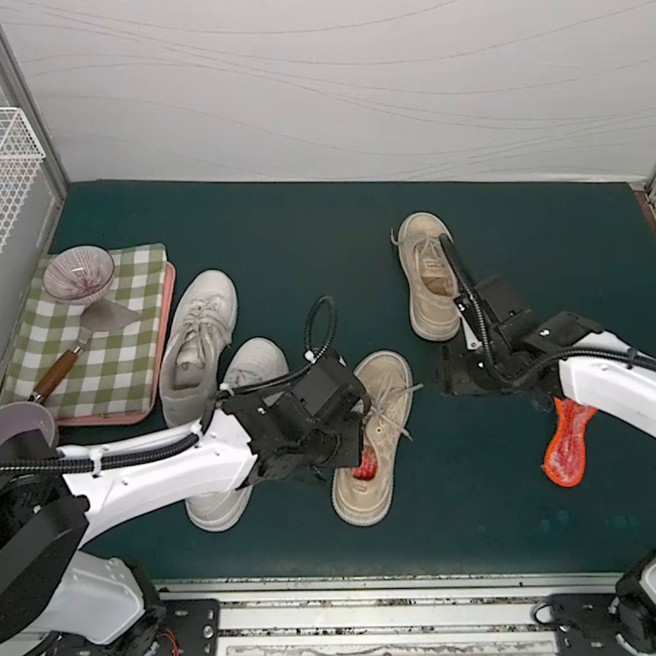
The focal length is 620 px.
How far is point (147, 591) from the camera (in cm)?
65.4
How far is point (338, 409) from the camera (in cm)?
67.1
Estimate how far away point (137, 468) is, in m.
0.496
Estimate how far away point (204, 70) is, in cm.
105.4
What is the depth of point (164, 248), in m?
1.117
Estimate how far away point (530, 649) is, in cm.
74.3
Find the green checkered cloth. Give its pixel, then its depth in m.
(117, 371), 0.973 m
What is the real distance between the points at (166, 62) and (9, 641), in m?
0.844
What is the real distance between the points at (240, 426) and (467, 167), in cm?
79.9
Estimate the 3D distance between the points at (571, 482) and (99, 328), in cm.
75.0
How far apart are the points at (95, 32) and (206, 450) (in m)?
0.746
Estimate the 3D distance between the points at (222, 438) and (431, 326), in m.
0.493
